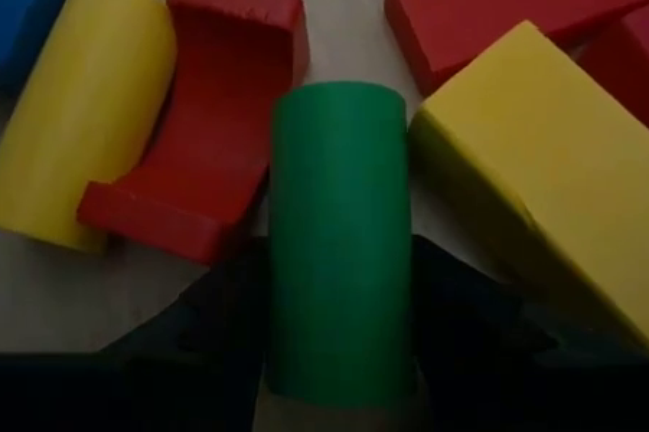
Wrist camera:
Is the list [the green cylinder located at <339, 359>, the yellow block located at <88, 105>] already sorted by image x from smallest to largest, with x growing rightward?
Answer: No
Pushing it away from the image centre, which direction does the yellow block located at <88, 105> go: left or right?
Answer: Left
